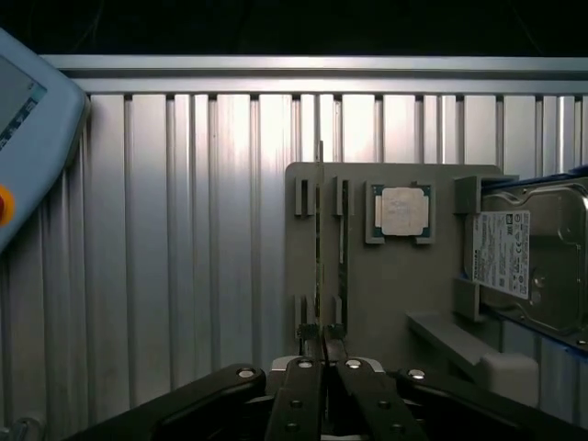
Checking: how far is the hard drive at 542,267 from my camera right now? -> About 233 millimeters.
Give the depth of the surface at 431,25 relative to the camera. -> It's roughly 1157 millimeters from the lens.
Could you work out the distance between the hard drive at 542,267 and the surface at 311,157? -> 204 millimeters
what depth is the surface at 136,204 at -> Looks like 341 millimeters.
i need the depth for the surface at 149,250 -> Around 341 millimeters.
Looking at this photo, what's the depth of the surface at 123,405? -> Roughly 343 millimeters.
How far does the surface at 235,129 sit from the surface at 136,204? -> Just about 118 millimeters.
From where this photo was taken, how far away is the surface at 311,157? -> Roughly 345 millimeters.
